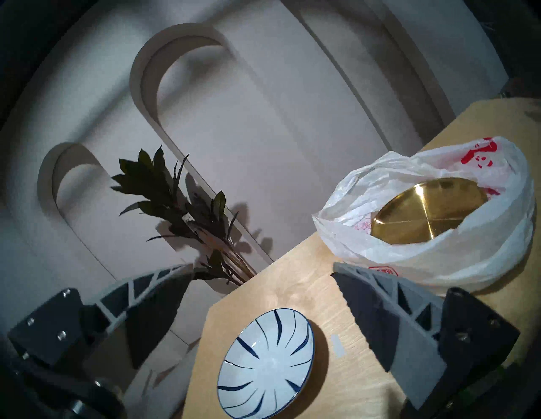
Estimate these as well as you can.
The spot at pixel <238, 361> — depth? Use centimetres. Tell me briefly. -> Its depth is about 37 cm.
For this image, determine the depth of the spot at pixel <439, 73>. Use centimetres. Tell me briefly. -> Estimated at 142 cm.
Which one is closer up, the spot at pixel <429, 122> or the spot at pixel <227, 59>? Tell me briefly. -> The nearer one is the spot at pixel <227, 59>.
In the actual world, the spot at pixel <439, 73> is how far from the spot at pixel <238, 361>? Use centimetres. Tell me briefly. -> It comes to 238 cm.
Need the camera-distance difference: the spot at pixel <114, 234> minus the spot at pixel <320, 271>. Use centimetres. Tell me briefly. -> It's 120 cm deeper.
